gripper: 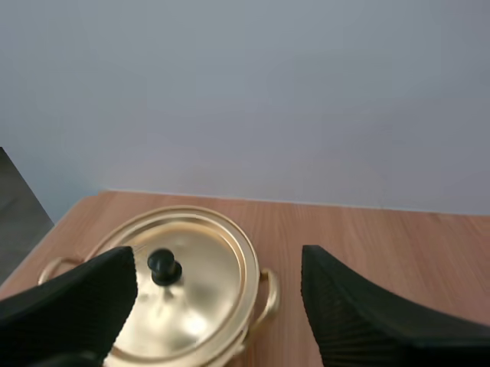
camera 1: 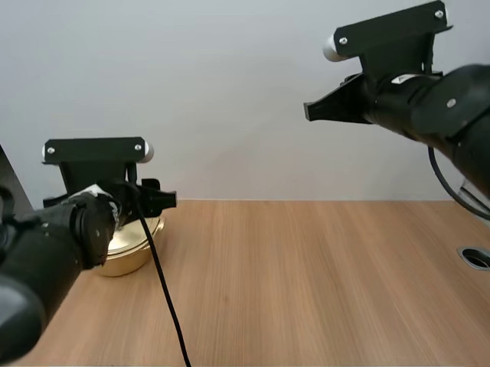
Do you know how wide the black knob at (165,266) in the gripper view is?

2.2 centimeters

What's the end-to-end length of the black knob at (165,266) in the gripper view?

3.3 centimeters

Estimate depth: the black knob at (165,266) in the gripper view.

24.6 centimeters

